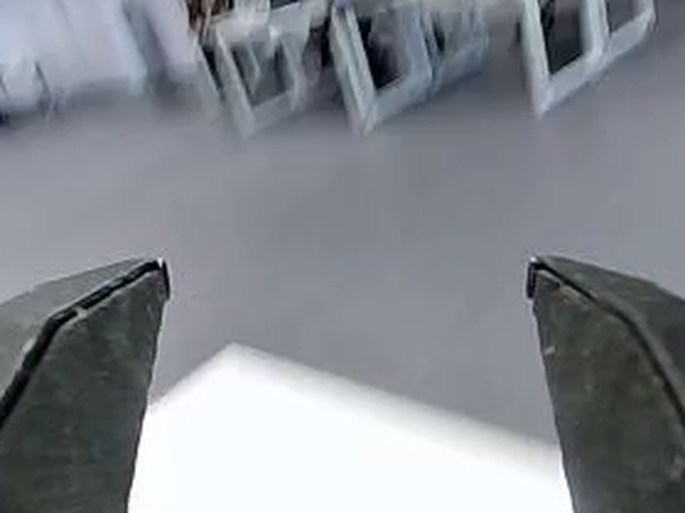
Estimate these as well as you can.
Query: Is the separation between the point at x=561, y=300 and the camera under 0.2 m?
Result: Yes.
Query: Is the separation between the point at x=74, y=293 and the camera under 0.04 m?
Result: No.
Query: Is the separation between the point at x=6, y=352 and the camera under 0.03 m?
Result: No.
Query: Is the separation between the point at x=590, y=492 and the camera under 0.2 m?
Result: Yes.
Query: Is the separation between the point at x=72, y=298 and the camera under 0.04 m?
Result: No.
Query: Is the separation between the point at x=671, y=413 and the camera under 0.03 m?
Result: No.
